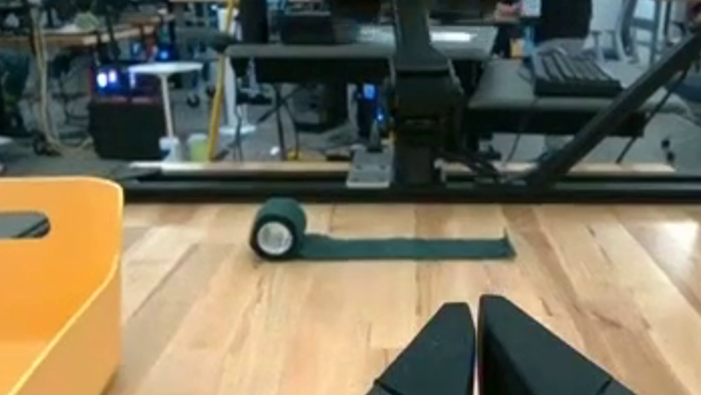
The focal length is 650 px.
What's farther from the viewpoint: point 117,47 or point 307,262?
point 117,47
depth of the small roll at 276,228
~617 mm
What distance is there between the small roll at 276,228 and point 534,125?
~626 mm
